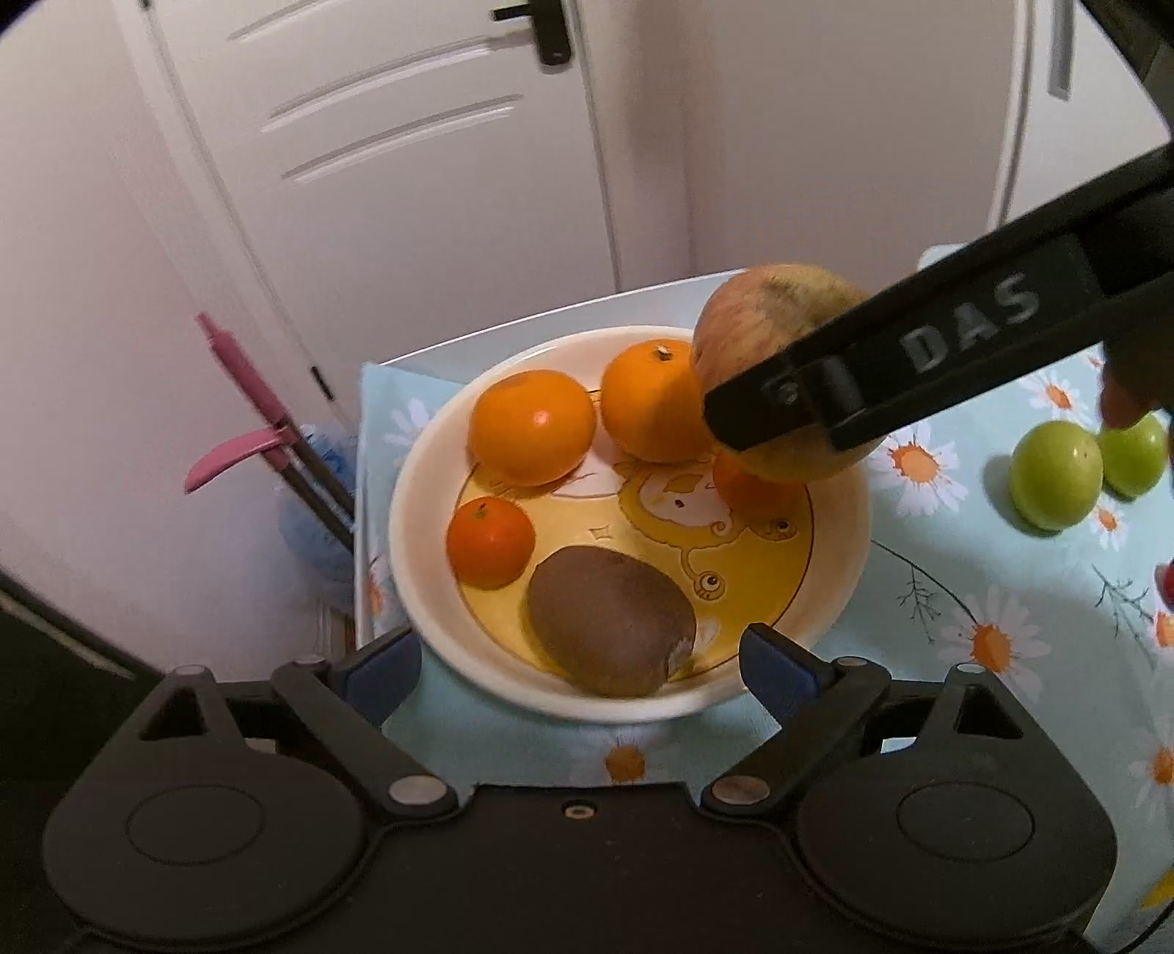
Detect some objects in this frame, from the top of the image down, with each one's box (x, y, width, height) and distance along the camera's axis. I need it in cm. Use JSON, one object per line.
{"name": "white door", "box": [147, 0, 469, 412], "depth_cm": 90.1}
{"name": "pink handle", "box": [196, 313, 94, 113], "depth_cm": 32.7}
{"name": "round plate", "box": [389, 326, 481, 397], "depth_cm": 24.9}
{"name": "orange fruit", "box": [600, 339, 112, 125], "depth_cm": 22.6}
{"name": "orange fruit", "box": [468, 369, 129, 118], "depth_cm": 23.1}
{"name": "pink handle", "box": [184, 428, 106, 65], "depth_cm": 40.2}
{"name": "orange fruit", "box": [712, 451, 92, 72], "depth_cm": 22.7}
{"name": "orange fruit", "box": [445, 497, 91, 92], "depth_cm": 21.4}
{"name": "brown kiwi", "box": [527, 546, 169, 151], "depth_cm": 17.4}

